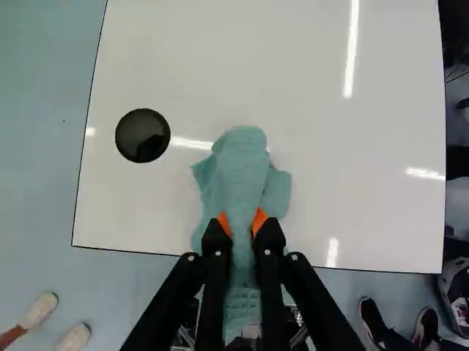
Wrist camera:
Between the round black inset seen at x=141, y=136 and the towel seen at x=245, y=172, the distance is 0.218 meters.
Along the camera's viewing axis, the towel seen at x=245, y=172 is 0.150 meters out.
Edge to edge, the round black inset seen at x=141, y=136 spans 0.090 meters.
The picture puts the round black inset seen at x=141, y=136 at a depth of 0.280 meters.
